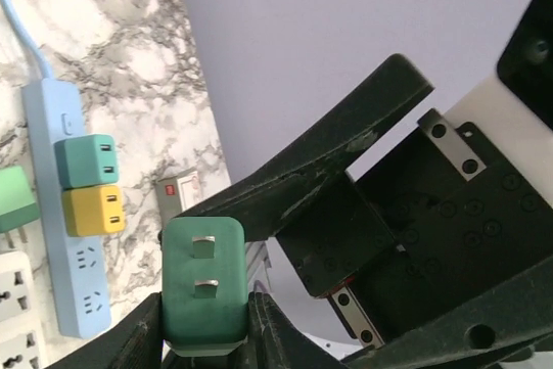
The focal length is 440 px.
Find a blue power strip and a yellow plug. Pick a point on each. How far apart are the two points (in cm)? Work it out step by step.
Blue power strip: at (50, 95), depth ≈ 37.3 cm
Yellow plug: at (92, 202), depth ≈ 36.6 cm
Difference across the image ≈ 9.9 cm
Depth difference = 37.3 - 36.6 = 0.7 cm
Straight-line distance = √(difference across the image² + depth difference²) = √(9.9² + 0.7²) = 9.9 cm
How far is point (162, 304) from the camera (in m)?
0.132
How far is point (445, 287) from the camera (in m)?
0.177
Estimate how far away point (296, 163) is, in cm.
17.6
